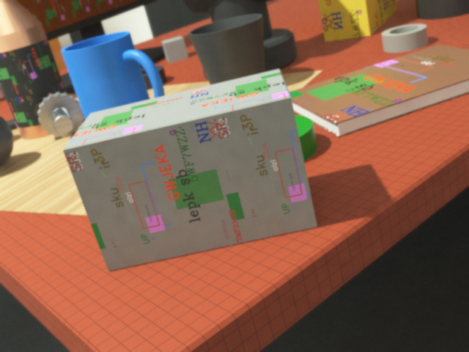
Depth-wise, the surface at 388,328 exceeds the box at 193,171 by 1.099 metres.
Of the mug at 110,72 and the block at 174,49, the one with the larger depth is the block.
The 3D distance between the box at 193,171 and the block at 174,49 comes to 0.620 metres.
